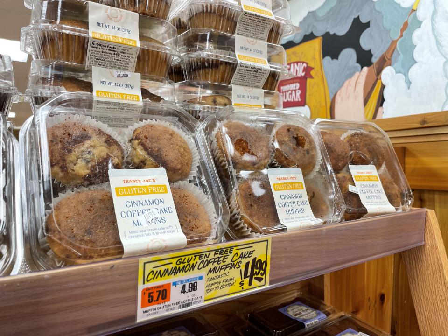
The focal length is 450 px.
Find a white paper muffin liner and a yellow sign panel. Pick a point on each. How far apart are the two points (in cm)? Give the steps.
White paper muffin liner: at (50, 210), depth ≈ 40.9 cm
Yellow sign panel: at (201, 276), depth ≈ 42.1 cm
Gap across the image ≈ 15.1 cm
Depth gap = 42.1 - 40.9 = 1.2 cm
Total distance = sqrt(gap across the image^2 + depth gap^2) = sqrt(15.1^2 + 1.2^2) = 15.1 cm
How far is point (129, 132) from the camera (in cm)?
51.6
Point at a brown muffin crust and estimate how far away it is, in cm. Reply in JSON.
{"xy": [84, 228], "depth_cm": 41.1}
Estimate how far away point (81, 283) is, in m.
0.357
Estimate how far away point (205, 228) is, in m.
0.465
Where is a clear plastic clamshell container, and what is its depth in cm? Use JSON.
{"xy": [87, 178], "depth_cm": 45.1}
